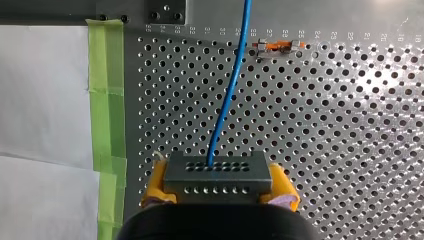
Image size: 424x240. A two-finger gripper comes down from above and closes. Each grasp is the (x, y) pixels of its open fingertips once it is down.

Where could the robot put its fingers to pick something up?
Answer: [[274, 64], [276, 29]]

